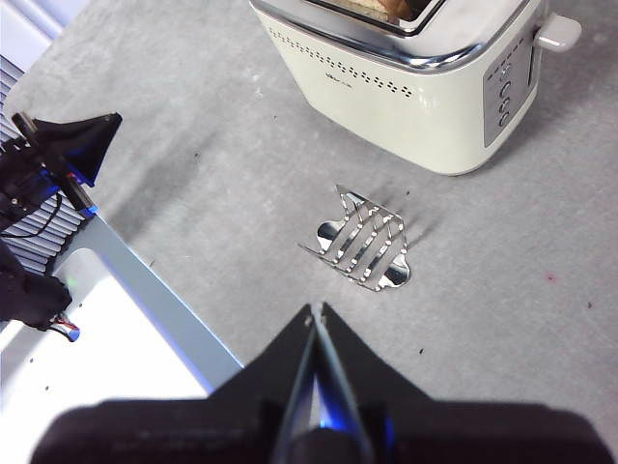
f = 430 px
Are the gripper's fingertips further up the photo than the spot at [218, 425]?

Yes.

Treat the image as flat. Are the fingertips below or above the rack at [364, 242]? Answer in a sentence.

In the image, the fingertips are below the rack at [364, 242].

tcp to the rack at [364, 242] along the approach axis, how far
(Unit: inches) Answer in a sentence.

The along-axis distance from the fingertips to the rack at [364, 242] works out to 12.8 in.

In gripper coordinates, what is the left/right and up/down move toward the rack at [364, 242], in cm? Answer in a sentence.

Aligning the claw with the rack at [364, 242] in the end effector's frame takes 5.1 cm right and 10.8 cm down.

